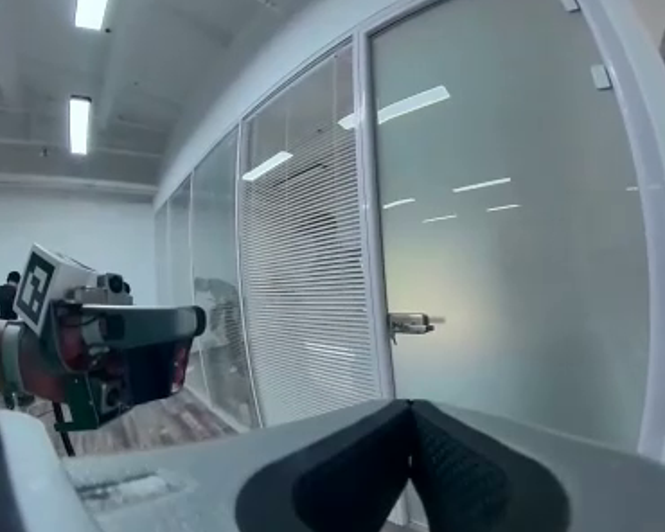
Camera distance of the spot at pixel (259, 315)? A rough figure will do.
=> 1.6 meters from the camera.
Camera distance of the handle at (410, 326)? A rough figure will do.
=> 0.9 meters from the camera.
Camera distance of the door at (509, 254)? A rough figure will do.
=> 0.6 meters from the camera.
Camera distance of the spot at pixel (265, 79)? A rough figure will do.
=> 1.6 meters from the camera.
